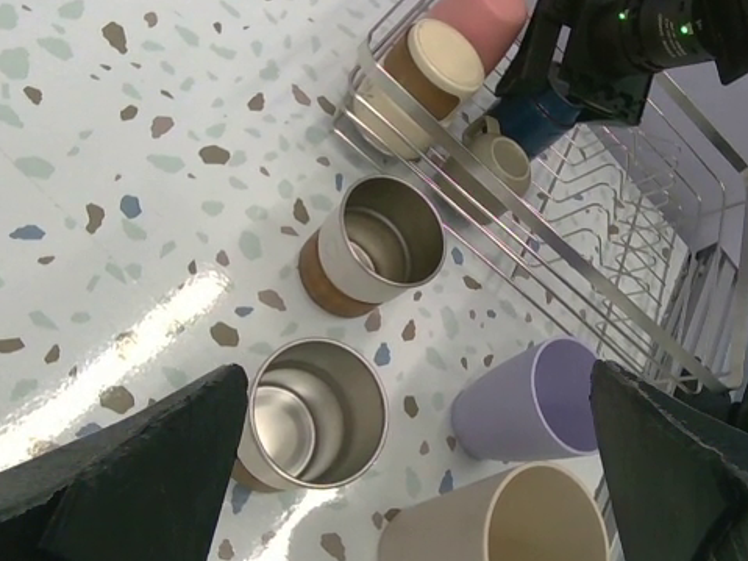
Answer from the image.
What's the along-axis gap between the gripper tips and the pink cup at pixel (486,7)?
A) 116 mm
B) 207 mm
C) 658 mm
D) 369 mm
D)
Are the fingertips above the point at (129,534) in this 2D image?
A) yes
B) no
A)
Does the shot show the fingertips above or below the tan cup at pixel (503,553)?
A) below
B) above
B)
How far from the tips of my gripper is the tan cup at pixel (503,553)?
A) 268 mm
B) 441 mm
A)
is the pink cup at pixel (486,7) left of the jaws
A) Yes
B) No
B)
